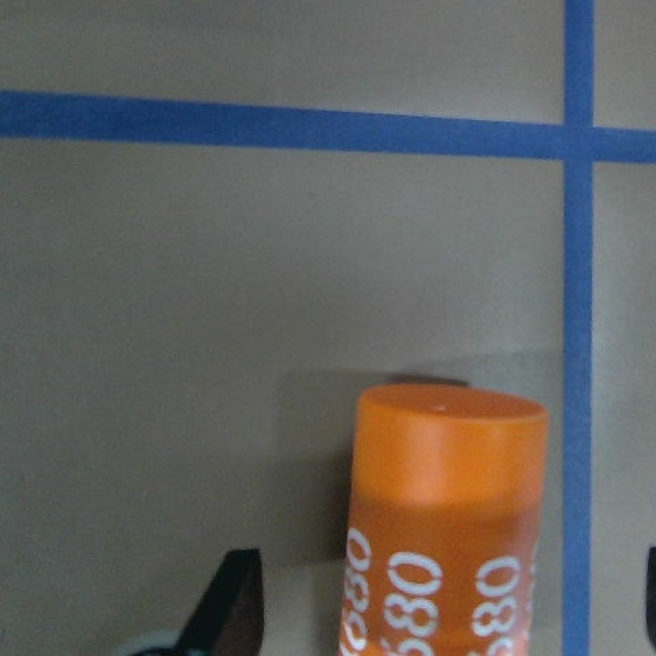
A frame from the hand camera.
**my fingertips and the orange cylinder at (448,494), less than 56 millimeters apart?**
yes

